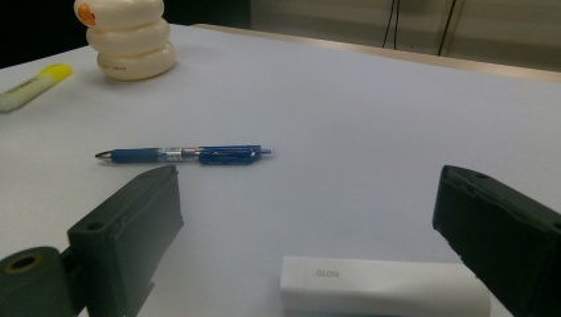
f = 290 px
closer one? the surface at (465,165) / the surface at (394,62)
The surface at (465,165) is closer.
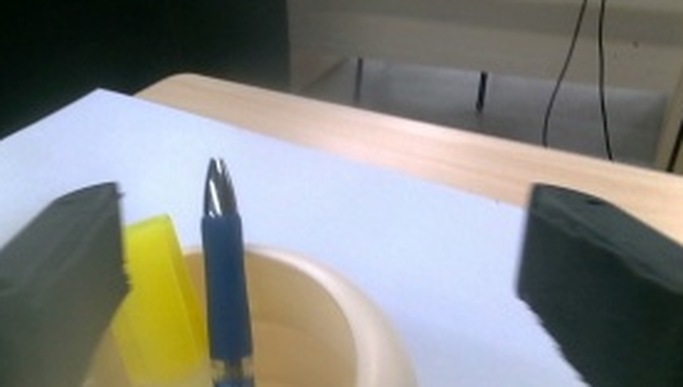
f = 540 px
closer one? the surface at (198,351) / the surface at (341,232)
The surface at (198,351) is closer.
